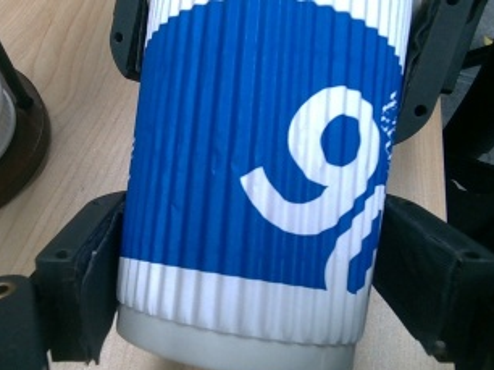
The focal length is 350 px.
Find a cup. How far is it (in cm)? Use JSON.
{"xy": [273, 75], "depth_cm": 5.8}
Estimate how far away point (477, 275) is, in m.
0.06
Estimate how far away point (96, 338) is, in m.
0.07
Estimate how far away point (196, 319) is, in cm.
6.1
